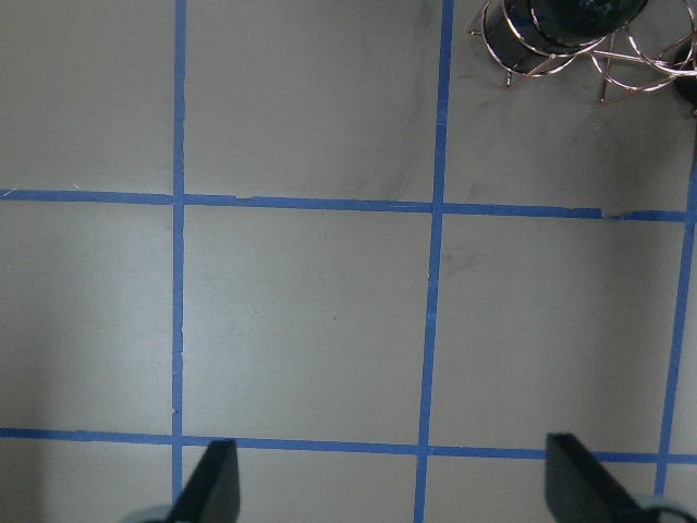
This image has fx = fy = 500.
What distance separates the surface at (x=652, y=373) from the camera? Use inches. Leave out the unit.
19.2

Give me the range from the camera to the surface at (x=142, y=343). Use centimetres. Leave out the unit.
49.0

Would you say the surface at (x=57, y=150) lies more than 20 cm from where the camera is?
yes

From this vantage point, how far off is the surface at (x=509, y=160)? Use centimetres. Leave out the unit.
46.6

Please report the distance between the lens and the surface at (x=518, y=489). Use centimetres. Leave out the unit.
50.2

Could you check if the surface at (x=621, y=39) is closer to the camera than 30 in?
yes

